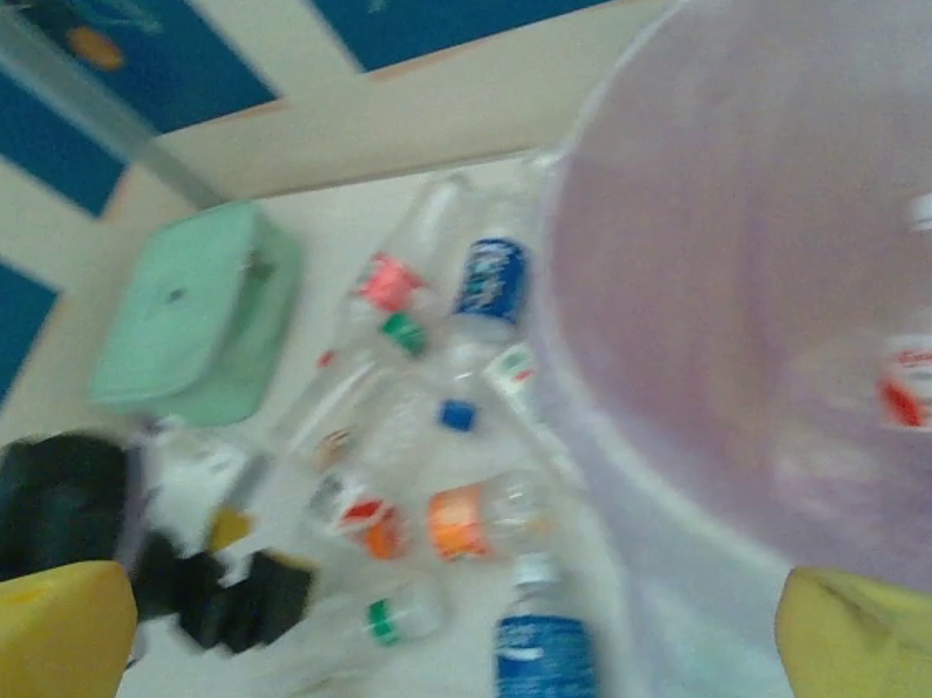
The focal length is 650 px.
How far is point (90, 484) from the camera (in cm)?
32.3
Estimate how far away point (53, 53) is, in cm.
78.6
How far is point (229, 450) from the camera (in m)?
0.42
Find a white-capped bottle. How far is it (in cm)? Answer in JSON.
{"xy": [546, 662], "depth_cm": 40.1}
